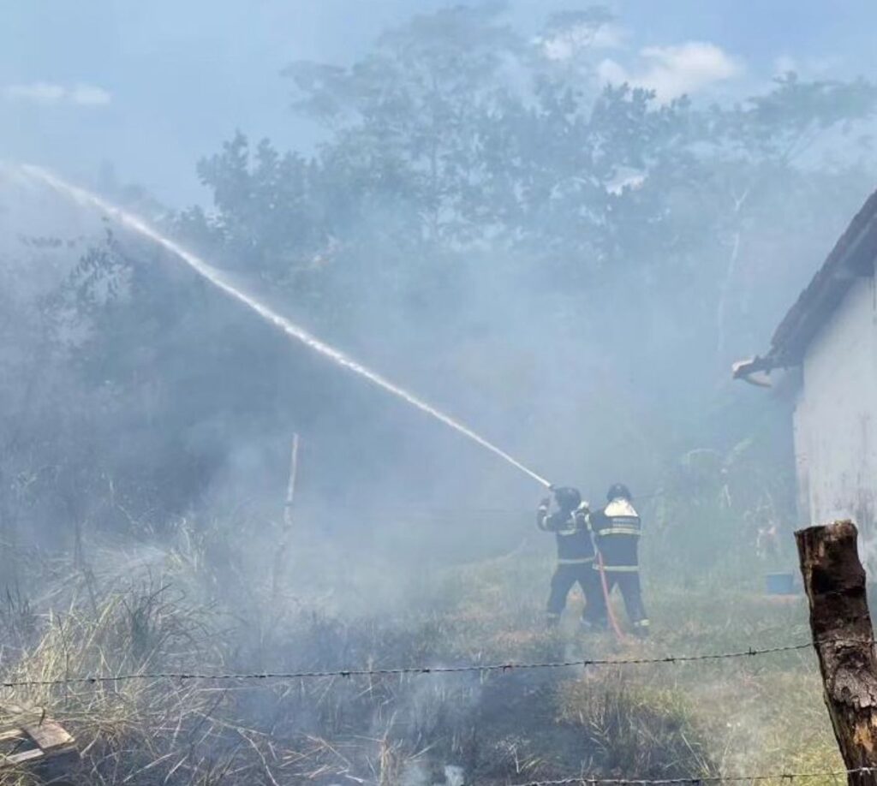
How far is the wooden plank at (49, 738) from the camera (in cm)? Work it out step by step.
Opposite edges: (24, 728), (74, 744)
Actual span ≈ 27.3 cm
Apparent span = √((74 − 24)² + (744 − 728)²) = 52 px
Focal length ≈ 930 px
Distance from the camera = focal length × actual span ÷ apparent span = 930 × 27.3 ÷ 52 = 488.2 cm
